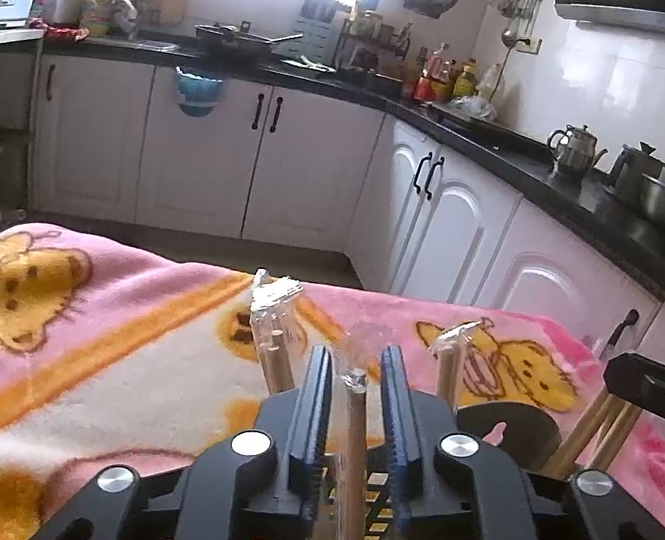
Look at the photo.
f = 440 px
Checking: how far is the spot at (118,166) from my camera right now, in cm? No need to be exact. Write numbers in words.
one hundred thirty-eight centimetres

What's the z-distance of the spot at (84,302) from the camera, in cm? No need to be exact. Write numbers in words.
thirty-nine centimetres

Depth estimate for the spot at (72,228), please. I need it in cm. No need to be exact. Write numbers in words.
one hundred forty centimetres

